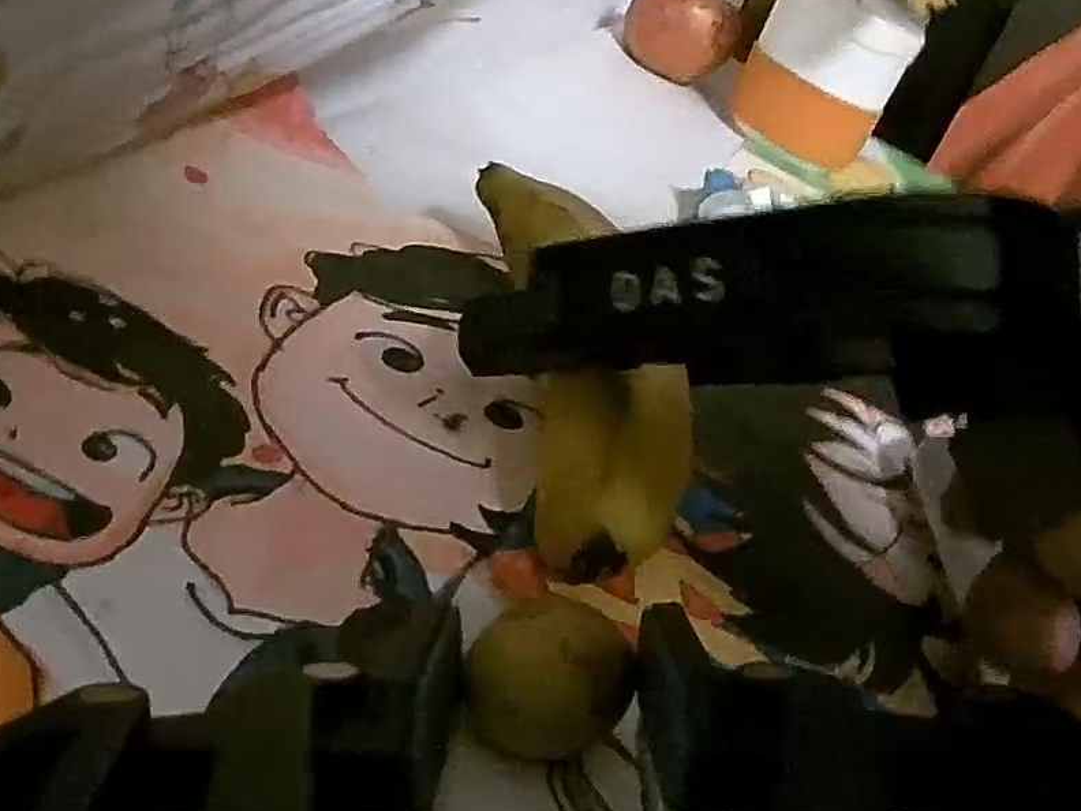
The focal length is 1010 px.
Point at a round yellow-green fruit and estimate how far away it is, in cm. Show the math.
Pixel: (548, 677)
Opposite edges: (488, 747), (604, 614)
Size in the image = √((604 - 488)² + (747 - 614)²) = 176 px
Physical size ≈ 2.7 cm
Distance from the camera = focal length × physical size / size in the image = 1010 × 2.7 / 176 = 15.5 cm
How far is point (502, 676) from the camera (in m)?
0.143
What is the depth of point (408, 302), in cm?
26.0
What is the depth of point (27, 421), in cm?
17.0
